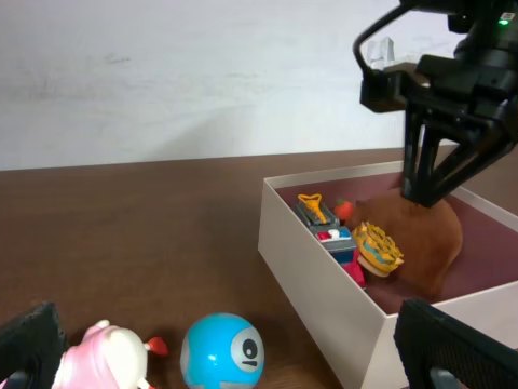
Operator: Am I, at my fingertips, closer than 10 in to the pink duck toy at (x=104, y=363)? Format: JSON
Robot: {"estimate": true}
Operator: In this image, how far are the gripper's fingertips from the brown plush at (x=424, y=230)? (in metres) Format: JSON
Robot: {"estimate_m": 0.295}
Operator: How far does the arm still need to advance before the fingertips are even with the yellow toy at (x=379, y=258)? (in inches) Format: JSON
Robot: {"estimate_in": 7.4}
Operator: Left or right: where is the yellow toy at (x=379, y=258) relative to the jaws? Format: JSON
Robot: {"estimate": "right"}
